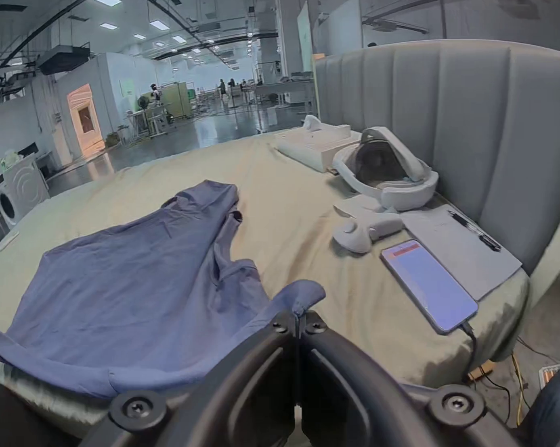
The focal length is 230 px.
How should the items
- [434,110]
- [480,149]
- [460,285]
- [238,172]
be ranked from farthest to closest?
1. [238,172]
2. [434,110]
3. [480,149]
4. [460,285]

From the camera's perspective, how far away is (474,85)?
0.255 m

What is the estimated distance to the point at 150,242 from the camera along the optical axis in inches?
17.39

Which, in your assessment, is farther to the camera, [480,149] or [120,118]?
[120,118]

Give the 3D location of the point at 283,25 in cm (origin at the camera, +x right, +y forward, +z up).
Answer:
(-0.9, 403.7, 458.7)

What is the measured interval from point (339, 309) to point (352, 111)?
706 mm

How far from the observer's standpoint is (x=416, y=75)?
1.263 feet

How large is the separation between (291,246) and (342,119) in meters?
0.678

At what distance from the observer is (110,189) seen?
0.797 metres

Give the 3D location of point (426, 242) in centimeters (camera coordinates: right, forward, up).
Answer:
(24.7, 33.4, -3.4)

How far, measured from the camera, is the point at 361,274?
1.032 ft

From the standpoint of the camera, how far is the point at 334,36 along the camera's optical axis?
8.499 ft

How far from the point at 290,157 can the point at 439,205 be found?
487 millimetres

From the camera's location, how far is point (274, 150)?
2.727ft

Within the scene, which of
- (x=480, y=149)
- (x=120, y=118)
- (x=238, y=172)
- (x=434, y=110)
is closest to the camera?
(x=480, y=149)

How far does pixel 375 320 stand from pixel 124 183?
0.989 m

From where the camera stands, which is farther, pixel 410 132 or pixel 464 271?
pixel 410 132

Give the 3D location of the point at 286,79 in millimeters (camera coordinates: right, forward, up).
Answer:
(69, 3005, 2163)

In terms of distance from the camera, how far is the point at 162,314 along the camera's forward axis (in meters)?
0.291

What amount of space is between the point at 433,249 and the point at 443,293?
90mm

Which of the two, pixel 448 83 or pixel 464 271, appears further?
pixel 448 83

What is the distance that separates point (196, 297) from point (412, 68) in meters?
0.632

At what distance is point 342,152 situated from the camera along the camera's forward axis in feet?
1.764
